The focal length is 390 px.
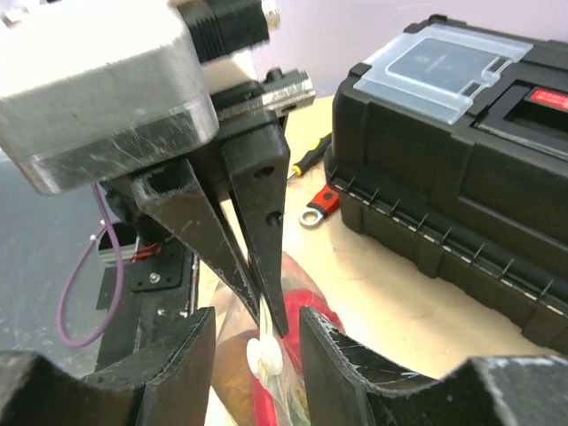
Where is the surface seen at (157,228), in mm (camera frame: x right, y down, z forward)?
(-177, 22, 529)

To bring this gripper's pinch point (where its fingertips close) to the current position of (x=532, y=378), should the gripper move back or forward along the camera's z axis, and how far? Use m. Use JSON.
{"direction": "back", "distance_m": 0.112}

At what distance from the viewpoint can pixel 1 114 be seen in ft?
0.284

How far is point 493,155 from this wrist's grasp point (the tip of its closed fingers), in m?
0.244

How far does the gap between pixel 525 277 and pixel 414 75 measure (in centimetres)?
20.3

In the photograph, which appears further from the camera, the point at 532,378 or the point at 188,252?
the point at 188,252

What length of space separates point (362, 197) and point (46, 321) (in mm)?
438

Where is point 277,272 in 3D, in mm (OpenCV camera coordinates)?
(-3, 28, 179)

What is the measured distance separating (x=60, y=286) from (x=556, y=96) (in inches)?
23.98

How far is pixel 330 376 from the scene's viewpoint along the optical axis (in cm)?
8.2

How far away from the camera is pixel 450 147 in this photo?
0.321 m

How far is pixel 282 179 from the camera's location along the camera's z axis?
0.475 feet

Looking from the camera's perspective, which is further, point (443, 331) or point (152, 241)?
point (152, 241)

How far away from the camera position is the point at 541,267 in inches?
12.52

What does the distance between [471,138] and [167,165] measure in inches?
10.33

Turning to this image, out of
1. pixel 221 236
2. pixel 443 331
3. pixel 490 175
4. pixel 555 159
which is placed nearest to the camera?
pixel 221 236

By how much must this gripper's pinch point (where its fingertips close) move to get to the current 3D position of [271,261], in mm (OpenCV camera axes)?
(5, -16, 29)

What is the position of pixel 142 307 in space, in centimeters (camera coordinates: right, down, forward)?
(-18.3, 12.2, 48.5)

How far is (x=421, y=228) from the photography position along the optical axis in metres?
0.378

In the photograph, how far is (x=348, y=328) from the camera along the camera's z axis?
438 millimetres

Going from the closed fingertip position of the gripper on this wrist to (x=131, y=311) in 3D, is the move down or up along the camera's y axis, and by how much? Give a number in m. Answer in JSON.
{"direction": "down", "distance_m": 0.090}

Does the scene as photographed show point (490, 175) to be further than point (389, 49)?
No

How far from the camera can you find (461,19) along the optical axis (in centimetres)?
66.5

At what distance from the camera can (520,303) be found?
37.5 centimetres

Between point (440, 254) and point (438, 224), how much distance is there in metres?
0.055

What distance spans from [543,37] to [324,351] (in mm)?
832

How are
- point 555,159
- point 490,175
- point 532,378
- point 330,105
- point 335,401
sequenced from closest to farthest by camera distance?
1. point 532,378
2. point 335,401
3. point 555,159
4. point 490,175
5. point 330,105
